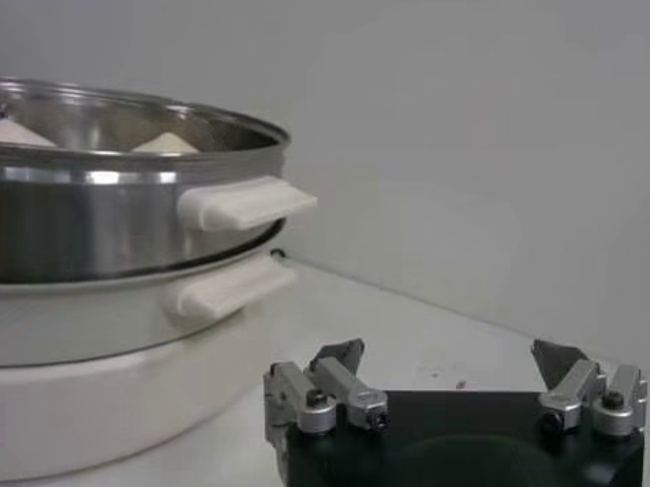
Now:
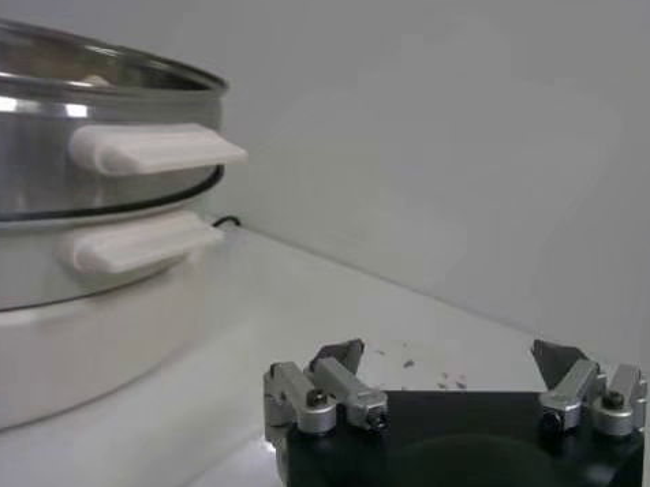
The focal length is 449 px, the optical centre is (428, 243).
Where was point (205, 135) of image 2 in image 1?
[281, 187]
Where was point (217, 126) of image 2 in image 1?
[281, 172]
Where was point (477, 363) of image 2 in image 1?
[526, 381]
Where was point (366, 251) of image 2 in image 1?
[409, 276]
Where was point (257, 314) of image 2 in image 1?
[315, 343]
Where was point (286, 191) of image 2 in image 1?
[329, 222]
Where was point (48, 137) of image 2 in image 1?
[161, 202]
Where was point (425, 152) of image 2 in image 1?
[463, 180]
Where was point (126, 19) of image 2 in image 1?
[175, 70]
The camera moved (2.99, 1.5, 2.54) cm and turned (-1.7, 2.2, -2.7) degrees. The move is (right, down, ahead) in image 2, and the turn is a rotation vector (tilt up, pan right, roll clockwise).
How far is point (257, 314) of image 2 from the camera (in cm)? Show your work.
Same point in image 1: (315, 343)
Lens distortion: small
Without the rotation = (315, 343) rotated by (1.7, -2.2, 2.7) degrees = (293, 324)
Shift in x = 293 - 257 = 36 px
Pixels from centre = 293 - 428 = -135 px
Depth = (focal length * move right - pixels from centre * move ahead) / shift = (449 * 2.99 - (-135) * 2.54) / 36 = (1342.51 - (-342.9)) / 36 = 1685.41 / 36 = 46.8 cm
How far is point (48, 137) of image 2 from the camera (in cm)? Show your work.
Same point in image 1: (161, 202)
Lens distortion: small
Without the rotation = (161, 202) rotated by (1.7, -2.2, 2.7) degrees = (139, 174)
Shift in x = 139 - 48 = 91 px
Pixels from centre = 139 - 428 = -289 px
Depth = (focal length * move right - pixels from centre * move ahead) / shift = (449 * 2.99 - (-289) * 2.54) / 91 = (1342.51 - (-734.06)) / 91 = 2076.57 / 91 = 22.8 cm
